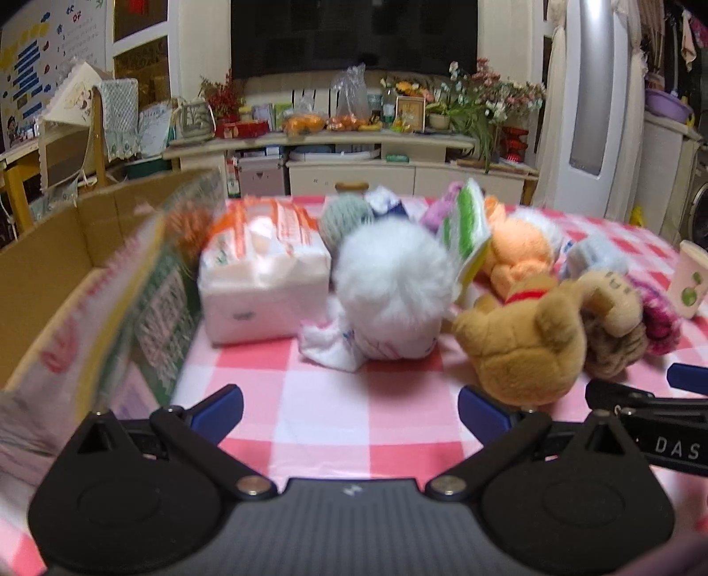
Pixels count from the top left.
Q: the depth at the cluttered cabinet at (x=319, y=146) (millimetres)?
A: Around 1327 millimetres.
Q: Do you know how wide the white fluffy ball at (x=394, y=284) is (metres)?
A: I'd say 0.068 metres.
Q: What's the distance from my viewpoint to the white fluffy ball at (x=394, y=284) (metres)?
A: Around 0.171 metres.
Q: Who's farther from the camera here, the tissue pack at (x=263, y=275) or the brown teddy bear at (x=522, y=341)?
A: The tissue pack, it's more distant.
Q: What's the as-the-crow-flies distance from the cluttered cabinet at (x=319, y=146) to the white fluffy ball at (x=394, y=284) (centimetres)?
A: Around 136.6 centimetres, point to point.
